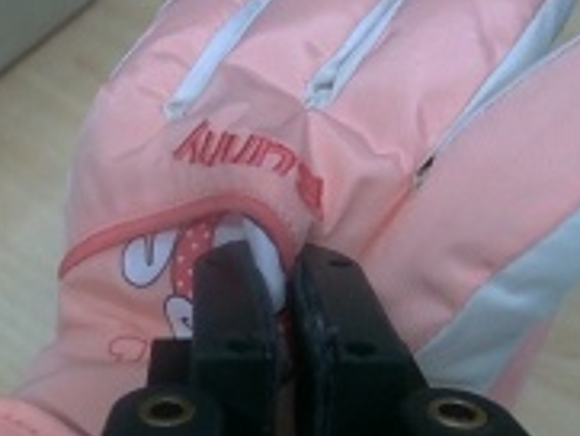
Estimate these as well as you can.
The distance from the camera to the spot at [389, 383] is 7.7 centimeters.
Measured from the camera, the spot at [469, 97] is 13.0 centimeters away.
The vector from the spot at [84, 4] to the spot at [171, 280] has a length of 26.7 centimeters.
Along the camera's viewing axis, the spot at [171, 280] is 12.1 centimeters out.
